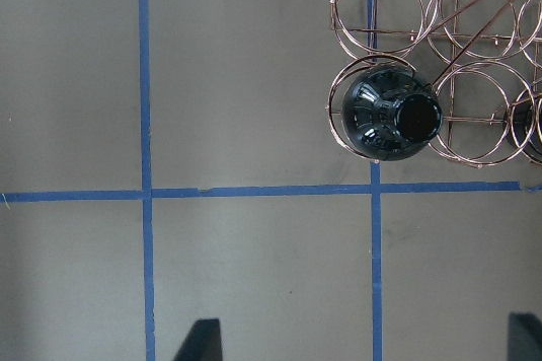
The left/right displacement of the bottles at <390, 113> relative to the tool tip is 0.9 inches to the right.
In the wrist view, the vertical jog that puts the tool tip in line with the bottles at <390, 113> is 2.7 inches up.
The estimated depth of the bottles at <390, 113> from the camera is 9.9 inches.
